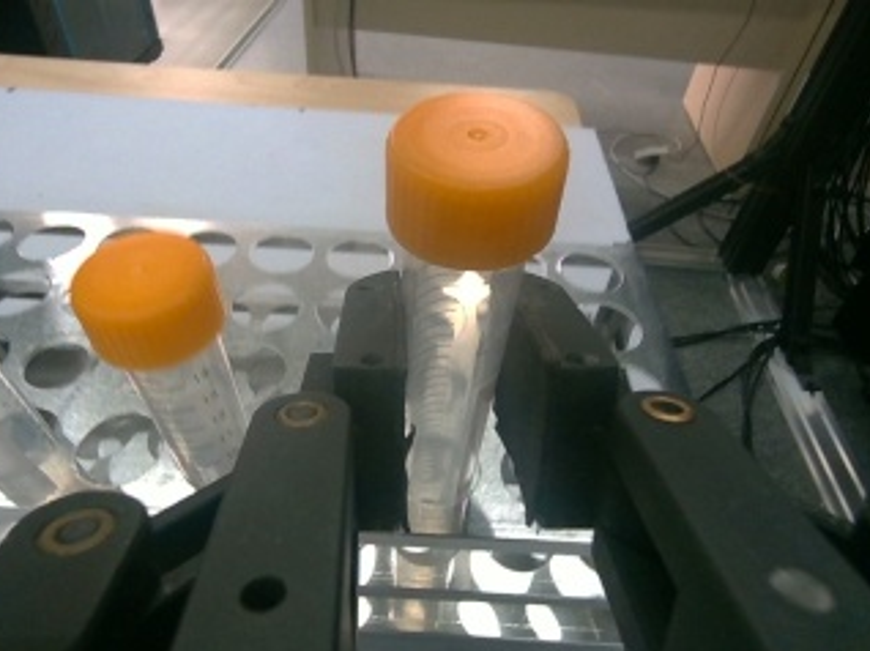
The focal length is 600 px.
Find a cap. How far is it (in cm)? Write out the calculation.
Location: (143, 288)
Opposite edges: (85, 331), (212, 267)
Size in the image = sqrt((212 - 85)**2 + (331 - 267)**2) = 142 px
Real size ~ 2.0 cm
Depth = focal length * real size / size in the image = 600 * 2.0 / 142 = 8.5 cm
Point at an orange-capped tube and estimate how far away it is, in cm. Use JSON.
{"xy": [477, 149], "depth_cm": 6.1}
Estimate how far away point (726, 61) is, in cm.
139.0
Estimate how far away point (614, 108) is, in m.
2.002
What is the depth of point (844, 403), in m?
1.137
